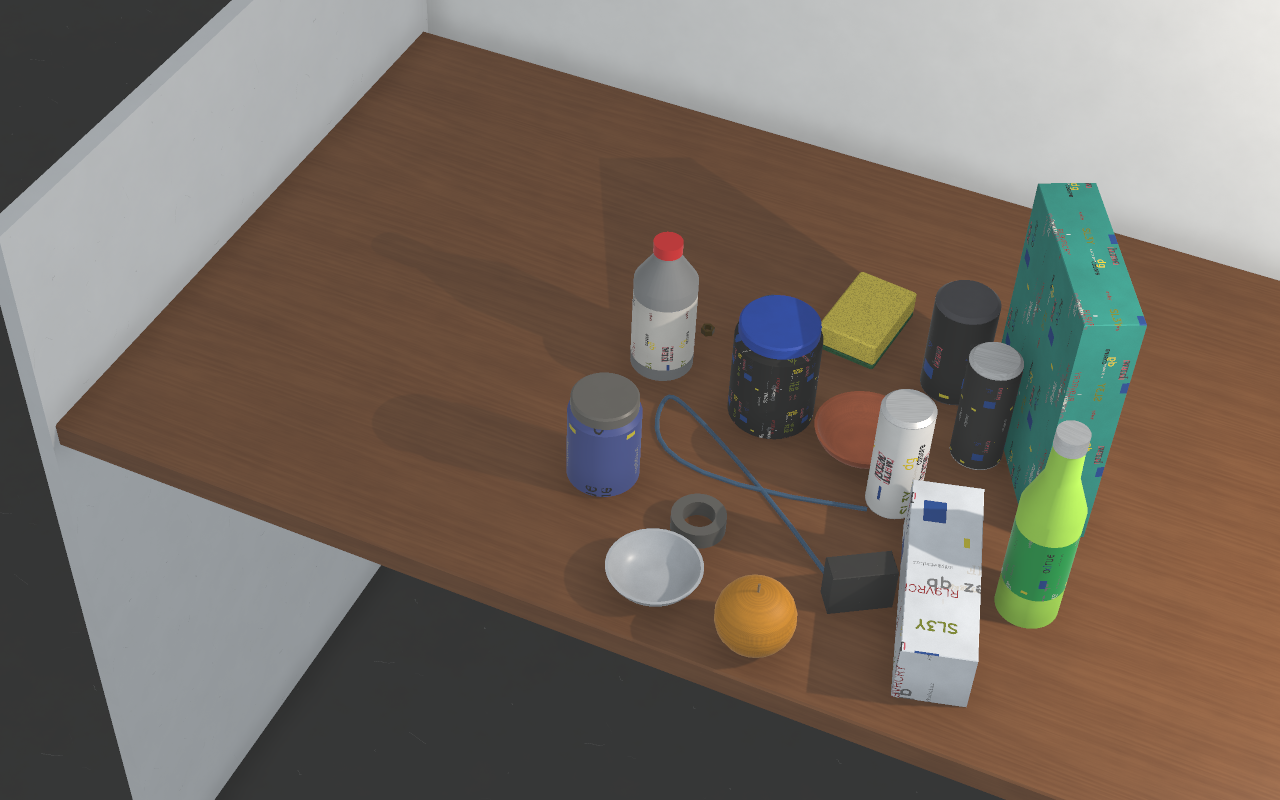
How far is the can located at (957,336) from the sponge located at (867,319)?
1: 0.07 meters
2: 0.14 meters

2

What's the distance from my viewpoint to the can located at (957,336)?
1: 1.27 meters
2: 2.92 meters
3: 1.93 meters

3

how far is the jar located at (604,434) from pixel (648,11) in real life
1: 1.08 meters
2: 0.28 meters
3: 0.44 meters
4: 0.69 meters

4

